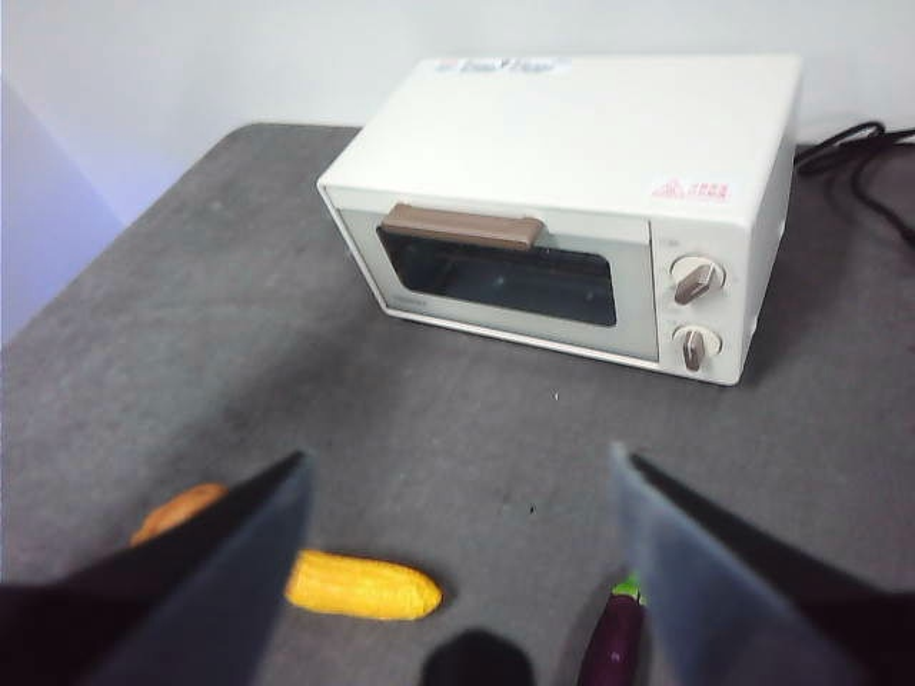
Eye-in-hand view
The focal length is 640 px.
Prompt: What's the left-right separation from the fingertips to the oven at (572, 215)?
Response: Right by 74 mm

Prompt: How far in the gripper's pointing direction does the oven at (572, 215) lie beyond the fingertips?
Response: 358 mm

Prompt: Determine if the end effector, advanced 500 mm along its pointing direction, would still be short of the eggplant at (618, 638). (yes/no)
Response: No

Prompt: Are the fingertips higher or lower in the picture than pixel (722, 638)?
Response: Higher

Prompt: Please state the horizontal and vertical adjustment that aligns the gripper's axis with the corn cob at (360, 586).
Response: Left by 82 mm / down by 279 mm

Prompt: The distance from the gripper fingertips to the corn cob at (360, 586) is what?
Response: 408 mm

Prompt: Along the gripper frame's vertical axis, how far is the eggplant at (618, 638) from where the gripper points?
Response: Down by 271 mm

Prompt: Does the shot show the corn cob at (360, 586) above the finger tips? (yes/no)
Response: No

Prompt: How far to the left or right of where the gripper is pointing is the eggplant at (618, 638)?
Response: Right by 100 mm

